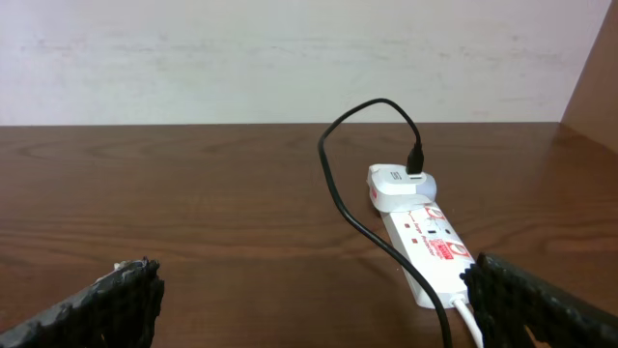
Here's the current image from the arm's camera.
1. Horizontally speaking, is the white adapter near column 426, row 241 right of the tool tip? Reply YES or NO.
YES
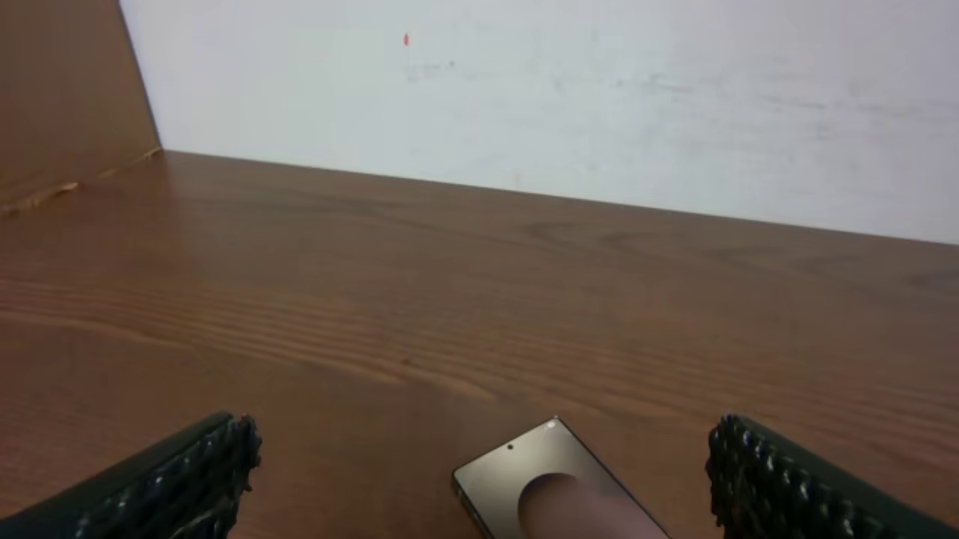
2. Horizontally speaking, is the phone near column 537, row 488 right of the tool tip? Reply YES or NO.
YES
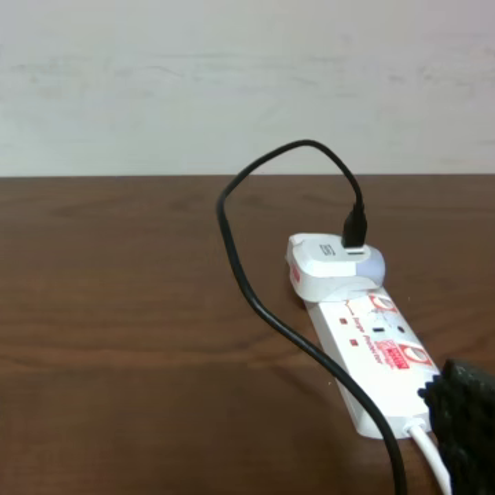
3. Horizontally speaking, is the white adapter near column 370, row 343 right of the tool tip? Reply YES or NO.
YES
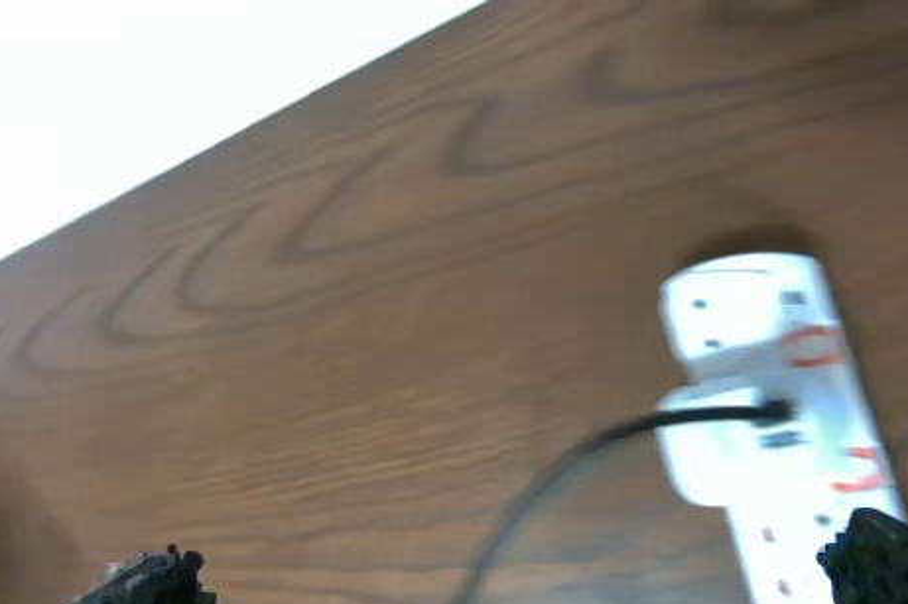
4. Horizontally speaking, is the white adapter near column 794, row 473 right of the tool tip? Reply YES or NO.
YES
